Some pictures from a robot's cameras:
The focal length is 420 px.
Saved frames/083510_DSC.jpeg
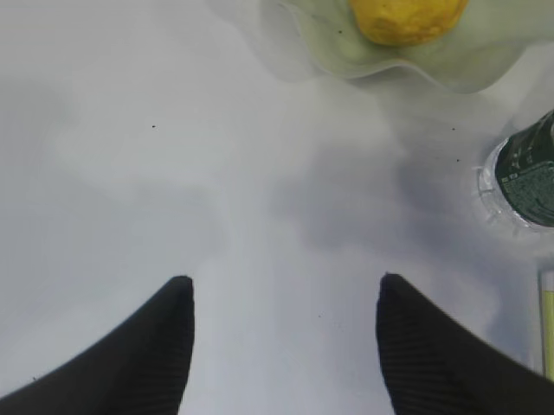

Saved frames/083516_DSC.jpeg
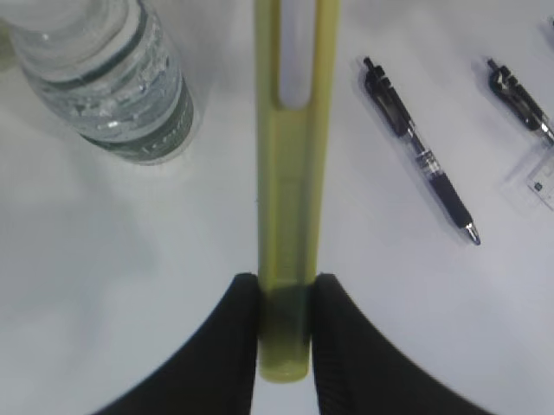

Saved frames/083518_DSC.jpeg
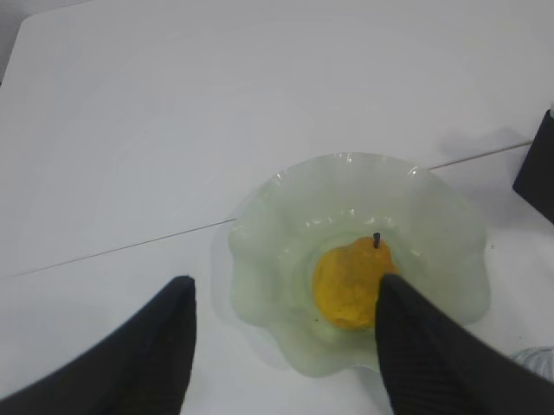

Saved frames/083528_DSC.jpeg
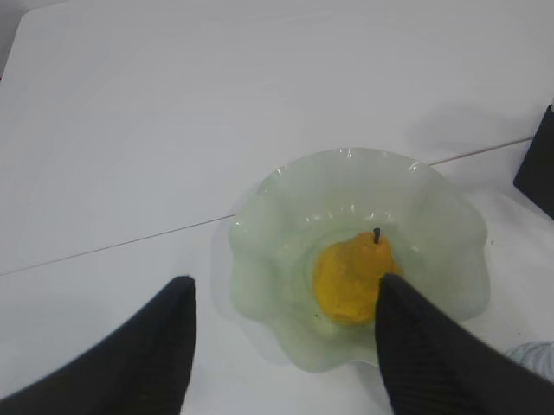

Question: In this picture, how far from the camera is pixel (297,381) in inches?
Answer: Approx. 13.8 in.

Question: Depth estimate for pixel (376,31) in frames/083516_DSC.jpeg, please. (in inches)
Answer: Approx. 11.9 in.

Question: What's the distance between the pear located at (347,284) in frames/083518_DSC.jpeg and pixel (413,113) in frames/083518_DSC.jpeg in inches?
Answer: Approx. 11.2 in.

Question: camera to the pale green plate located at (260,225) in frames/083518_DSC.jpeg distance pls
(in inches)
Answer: Approx. 16.0 in.

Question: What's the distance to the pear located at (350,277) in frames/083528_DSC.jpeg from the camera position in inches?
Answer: Approx. 12.9 in.

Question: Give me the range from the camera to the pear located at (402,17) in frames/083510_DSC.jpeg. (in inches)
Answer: Approx. 9.7 in.

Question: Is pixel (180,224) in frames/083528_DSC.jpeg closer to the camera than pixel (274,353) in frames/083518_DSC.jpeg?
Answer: No.

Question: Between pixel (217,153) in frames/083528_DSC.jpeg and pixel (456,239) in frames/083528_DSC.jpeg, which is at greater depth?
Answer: Pixel (217,153) in frames/083528_DSC.jpeg.

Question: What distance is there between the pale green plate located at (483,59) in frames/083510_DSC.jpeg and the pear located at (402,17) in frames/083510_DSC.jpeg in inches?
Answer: Approx. 2.1 in.

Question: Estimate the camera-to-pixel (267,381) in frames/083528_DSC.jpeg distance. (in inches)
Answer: Approx. 13.9 in.

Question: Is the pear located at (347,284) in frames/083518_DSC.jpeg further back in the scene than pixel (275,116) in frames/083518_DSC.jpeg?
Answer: No.

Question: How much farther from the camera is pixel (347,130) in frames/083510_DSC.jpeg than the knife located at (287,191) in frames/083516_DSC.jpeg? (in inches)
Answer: 7.2 in.

